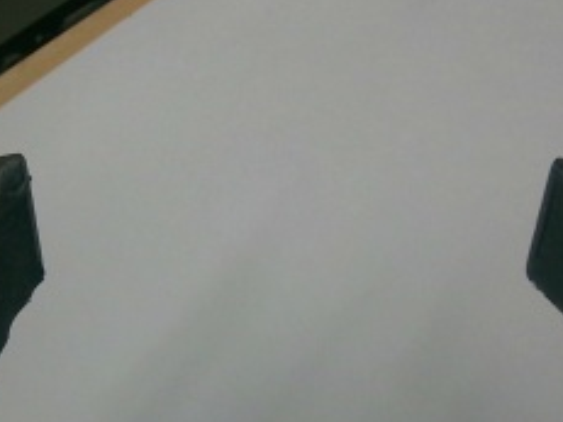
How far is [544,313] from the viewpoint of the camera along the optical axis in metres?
0.179

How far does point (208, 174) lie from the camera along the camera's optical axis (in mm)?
266

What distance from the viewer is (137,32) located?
15.97 inches

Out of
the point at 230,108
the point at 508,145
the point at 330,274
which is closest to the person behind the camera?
the point at 330,274

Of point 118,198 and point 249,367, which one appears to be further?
point 118,198

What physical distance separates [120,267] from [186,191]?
0.050 metres

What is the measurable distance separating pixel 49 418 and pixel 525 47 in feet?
0.924

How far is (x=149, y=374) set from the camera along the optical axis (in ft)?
0.633

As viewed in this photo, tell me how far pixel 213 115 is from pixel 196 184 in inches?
2.24

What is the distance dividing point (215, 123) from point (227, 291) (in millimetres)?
118

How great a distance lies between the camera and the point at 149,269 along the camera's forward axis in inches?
9.01

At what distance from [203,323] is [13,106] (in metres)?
0.262

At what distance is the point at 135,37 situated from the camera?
1.313 ft

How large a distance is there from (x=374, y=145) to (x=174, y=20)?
232 millimetres

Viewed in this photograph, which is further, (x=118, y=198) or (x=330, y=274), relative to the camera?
(x=118, y=198)

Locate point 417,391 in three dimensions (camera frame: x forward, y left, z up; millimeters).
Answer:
(169, -42, -56)

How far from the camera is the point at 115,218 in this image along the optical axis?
258 millimetres

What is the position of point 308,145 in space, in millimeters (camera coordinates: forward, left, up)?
(265, -13, 33)

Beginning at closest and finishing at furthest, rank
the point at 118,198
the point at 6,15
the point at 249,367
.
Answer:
the point at 249,367
the point at 118,198
the point at 6,15

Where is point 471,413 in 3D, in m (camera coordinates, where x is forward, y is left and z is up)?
(0.162, -0.056, -0.060)

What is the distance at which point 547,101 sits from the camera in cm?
24.9

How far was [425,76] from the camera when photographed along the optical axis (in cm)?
28.3

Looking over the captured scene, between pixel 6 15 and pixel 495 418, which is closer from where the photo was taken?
pixel 495 418
